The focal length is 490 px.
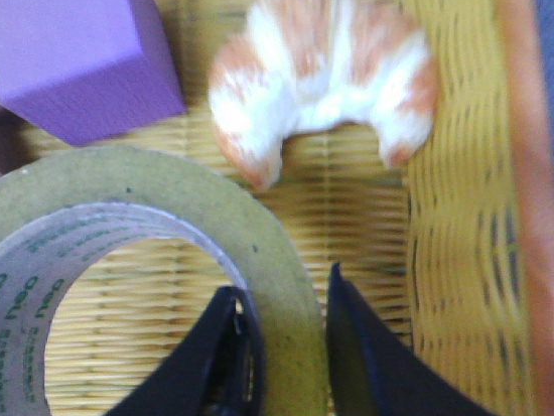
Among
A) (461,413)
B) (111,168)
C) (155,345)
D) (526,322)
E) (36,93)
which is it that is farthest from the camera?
(155,345)

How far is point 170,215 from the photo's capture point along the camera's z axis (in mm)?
107

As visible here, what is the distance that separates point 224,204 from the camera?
0.11m

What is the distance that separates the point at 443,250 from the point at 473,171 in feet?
0.11

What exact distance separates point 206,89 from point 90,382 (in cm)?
14.7

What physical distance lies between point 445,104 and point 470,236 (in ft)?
0.19

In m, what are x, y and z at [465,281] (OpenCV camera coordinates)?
(0.070, 0.027, 0.186)

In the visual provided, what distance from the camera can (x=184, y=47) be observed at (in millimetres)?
251

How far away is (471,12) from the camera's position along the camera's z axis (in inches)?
7.61

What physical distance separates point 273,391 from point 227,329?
0.02m

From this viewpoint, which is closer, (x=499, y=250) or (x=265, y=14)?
(x=499, y=250)

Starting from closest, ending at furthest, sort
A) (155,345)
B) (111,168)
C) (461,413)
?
(461,413) → (111,168) → (155,345)

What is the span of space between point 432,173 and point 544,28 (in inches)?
4.70

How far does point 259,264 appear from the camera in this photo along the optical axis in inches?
4.17

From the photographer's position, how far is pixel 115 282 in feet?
0.77

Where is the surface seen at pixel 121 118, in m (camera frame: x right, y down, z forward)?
(-0.072, -0.042, 0.230)

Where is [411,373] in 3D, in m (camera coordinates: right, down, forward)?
(0.021, 0.025, 0.078)

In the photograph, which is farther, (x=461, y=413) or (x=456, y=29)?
(x=456, y=29)

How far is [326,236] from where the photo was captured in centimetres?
23.1

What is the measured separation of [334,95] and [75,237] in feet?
0.41

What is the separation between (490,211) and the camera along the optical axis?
17.6cm

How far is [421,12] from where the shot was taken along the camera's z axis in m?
0.22

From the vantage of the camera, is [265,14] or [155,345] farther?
[155,345]
